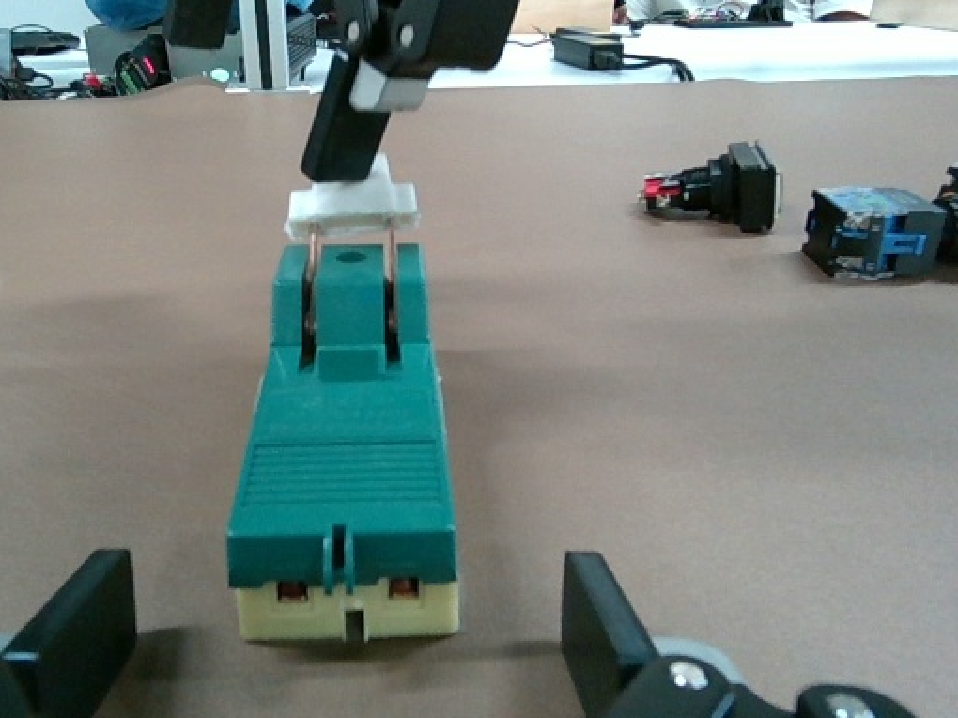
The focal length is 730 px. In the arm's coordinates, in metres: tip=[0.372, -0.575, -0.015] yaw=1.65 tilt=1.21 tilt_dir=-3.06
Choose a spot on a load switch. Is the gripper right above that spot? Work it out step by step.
Load switch: pixel (346, 457)
Where the gripper would land: (349, 593)
Error right in the image ≈ 0.001 m
Error up in the image ≈ 0.002 m
Image right, in the arm's axes = (cos(yaw), sin(yaw)) = (cos(1.65), sin(1.65)) = (-0.079, 0.997)
Image up, in the arm's axes = (-sin(yaw), cos(yaw)) = (-0.997, -0.079)
Move = error right × image right + error up × image up = 0.001 × (-0.079, 0.997) + 0.002 × (-0.997, -0.079) = (-0.002, 0.001) m
New position = tip + move = (0.372, -0.575) + (-0.002, 0.001) = (0.370, -0.574) m
Length of the move = √((-0.002)² + 0.001²) = 0.002 m
Lined up (within 0.02 m)? 0.002 < 0.02, so yes
